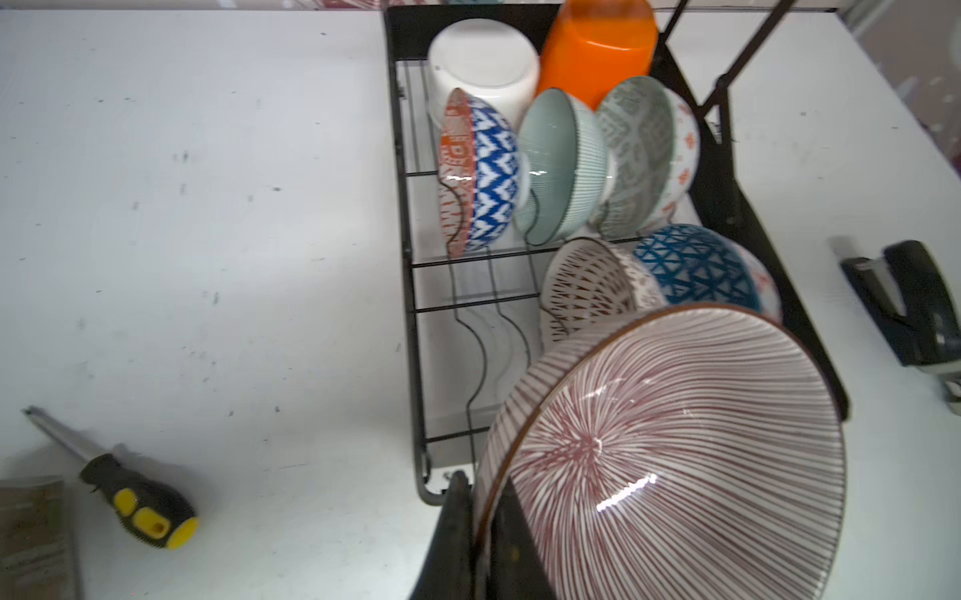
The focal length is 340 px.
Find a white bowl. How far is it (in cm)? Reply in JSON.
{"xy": [482, 57], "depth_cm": 30.2}
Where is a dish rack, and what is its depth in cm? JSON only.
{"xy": [472, 317], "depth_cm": 29.4}
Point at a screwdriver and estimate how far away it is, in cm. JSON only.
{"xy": [155, 513], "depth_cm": 20.8}
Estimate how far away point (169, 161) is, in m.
0.329
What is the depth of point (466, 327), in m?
0.291
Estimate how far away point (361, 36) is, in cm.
41.5
